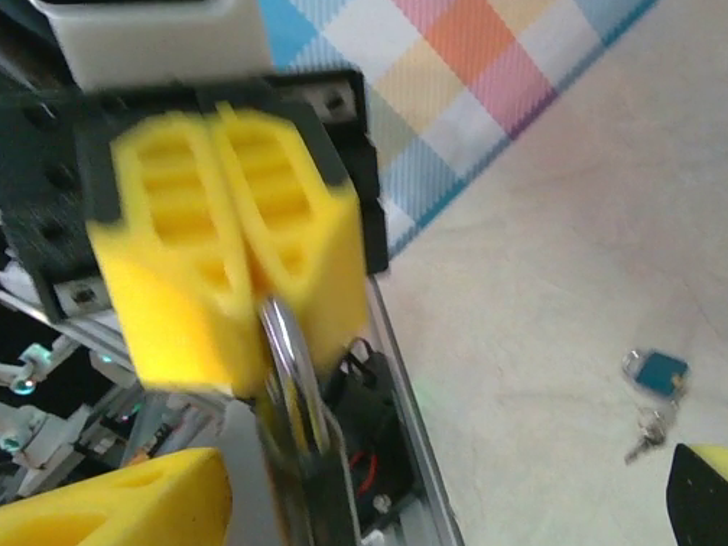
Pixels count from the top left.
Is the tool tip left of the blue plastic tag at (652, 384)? yes
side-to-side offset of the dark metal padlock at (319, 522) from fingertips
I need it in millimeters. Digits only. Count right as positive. -20
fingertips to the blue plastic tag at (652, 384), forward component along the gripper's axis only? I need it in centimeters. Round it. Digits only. 22
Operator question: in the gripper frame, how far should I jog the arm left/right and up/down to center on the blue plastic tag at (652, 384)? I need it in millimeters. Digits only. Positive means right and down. 130, 151
